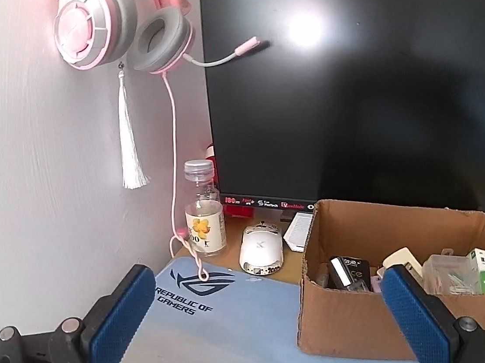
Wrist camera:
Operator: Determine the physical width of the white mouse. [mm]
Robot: The white mouse: about 60 millimetres.
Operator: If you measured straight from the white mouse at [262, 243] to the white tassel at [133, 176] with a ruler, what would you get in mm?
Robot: roughly 200 millimetres
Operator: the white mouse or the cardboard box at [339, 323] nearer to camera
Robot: Should be the cardboard box.
